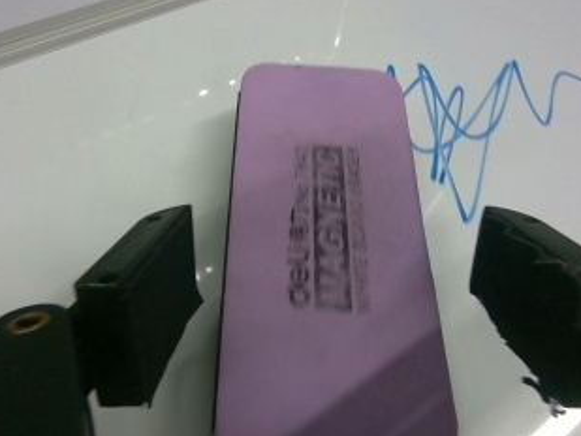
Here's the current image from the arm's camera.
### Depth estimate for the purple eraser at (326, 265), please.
8.4 cm

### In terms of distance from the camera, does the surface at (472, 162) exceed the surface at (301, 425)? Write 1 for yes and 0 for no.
1

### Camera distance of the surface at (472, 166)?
15.2 cm

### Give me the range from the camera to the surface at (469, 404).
11.4 cm

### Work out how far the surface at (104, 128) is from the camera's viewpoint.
14.8 cm

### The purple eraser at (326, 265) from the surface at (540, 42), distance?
17.8 cm

